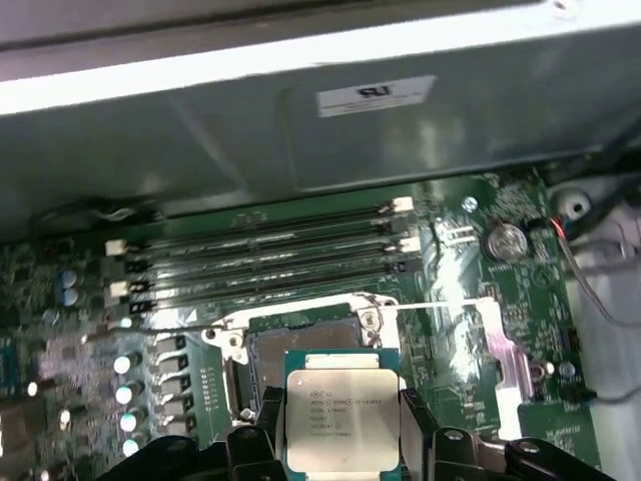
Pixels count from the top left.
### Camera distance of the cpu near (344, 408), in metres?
The cpu near (344, 408) sits about 0.147 m away.

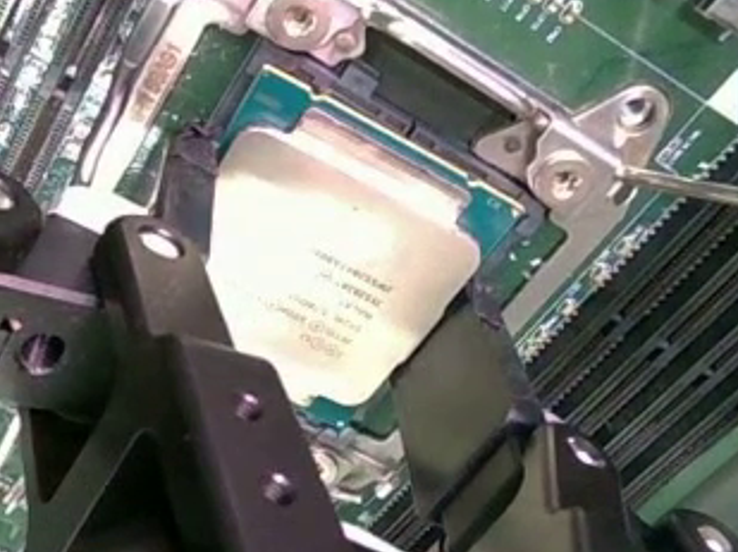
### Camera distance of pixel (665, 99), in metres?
Pixel (665, 99) sits about 0.145 m away.

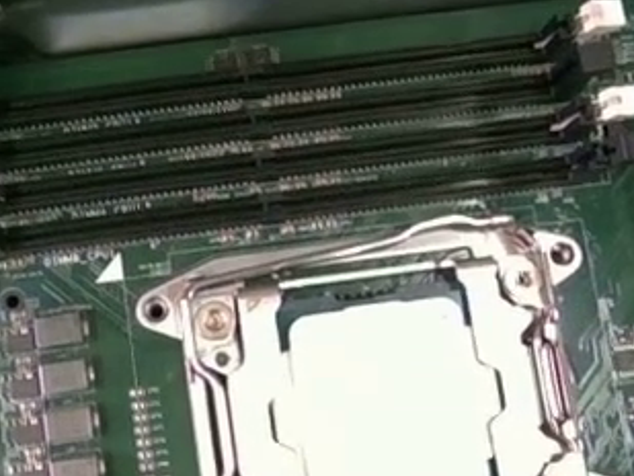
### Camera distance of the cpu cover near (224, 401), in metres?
The cpu cover near (224, 401) sits about 0.174 m away.

